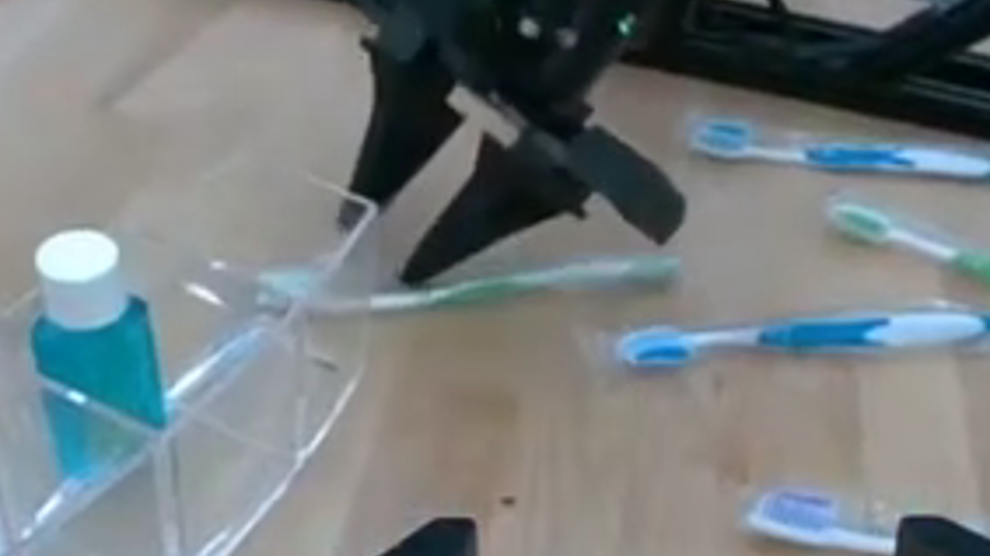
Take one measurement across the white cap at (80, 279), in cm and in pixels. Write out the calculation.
Real size ≈ 2.8 cm
Endpoints: (73, 233), (89, 327)
Size in the image = √((89 - 73)² + (327 - 233)²) = 95 px
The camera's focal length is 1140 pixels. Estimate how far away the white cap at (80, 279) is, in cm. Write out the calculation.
Depth = focal length · real size / size in the image = 1140 · 2.8 / 95 = 33.6 cm
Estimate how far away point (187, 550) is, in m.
0.367
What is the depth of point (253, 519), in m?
0.381
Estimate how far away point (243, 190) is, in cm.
51.1
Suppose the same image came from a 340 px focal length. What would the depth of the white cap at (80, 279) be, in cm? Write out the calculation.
Depth = focal length · real size / size in the image = 340 · 2.8 / 95 = 10.0 cm
